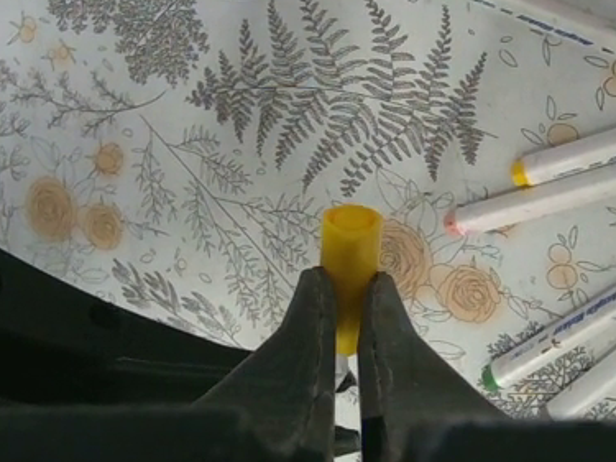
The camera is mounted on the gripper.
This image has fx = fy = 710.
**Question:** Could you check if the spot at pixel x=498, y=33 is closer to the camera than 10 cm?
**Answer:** No.

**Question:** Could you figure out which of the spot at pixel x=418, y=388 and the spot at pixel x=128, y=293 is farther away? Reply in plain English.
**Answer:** The spot at pixel x=128, y=293 lies farther out.

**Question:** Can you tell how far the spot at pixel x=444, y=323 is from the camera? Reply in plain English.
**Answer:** Approximately 33.4 cm.

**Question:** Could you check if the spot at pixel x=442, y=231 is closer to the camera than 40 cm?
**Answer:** Yes.

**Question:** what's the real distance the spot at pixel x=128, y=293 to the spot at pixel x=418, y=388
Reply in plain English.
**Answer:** 35.1 cm or so.

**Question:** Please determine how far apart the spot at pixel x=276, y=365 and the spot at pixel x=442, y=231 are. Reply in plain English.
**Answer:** roughly 24.2 cm

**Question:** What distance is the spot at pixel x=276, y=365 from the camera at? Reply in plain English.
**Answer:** 9.5 cm.

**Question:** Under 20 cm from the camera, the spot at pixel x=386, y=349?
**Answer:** Yes.

